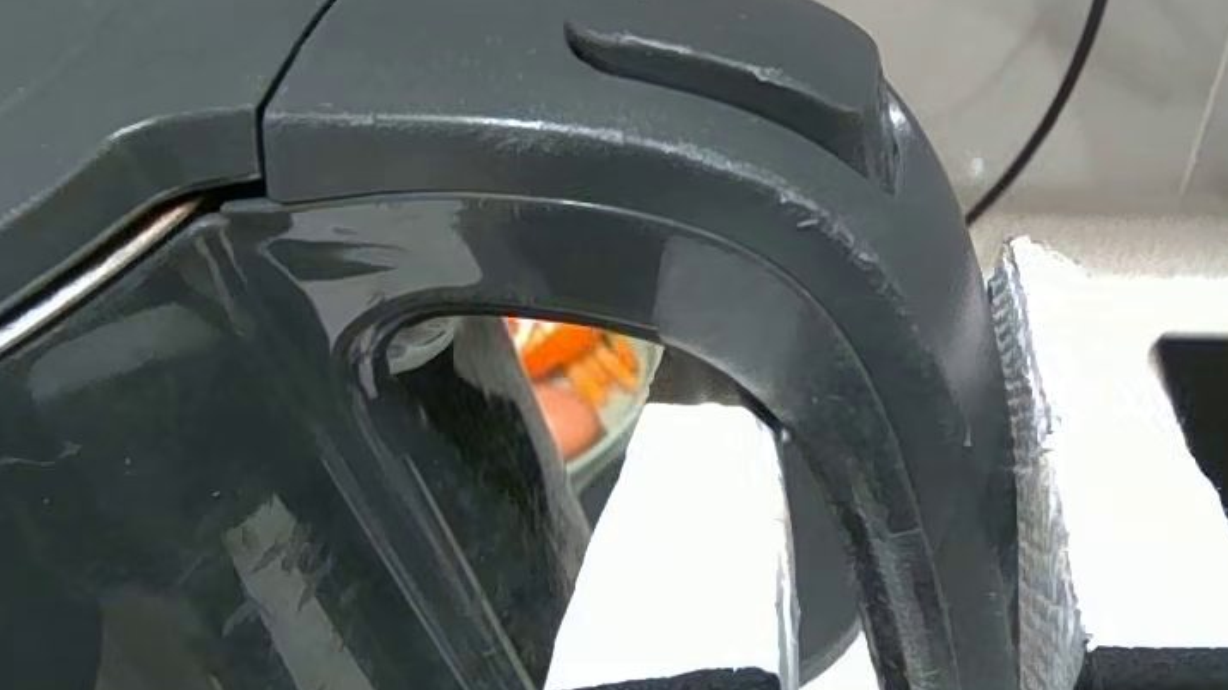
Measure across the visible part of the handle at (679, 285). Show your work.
True size ≈ 7.2 cm
Opposite edges: (311, 37), (1012, 509)
Apparent size = √((1012 - 311)² + (509 - 37)²) = 845 px
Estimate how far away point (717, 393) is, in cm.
9.9
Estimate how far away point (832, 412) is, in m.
0.093
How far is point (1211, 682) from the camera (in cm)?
7.2
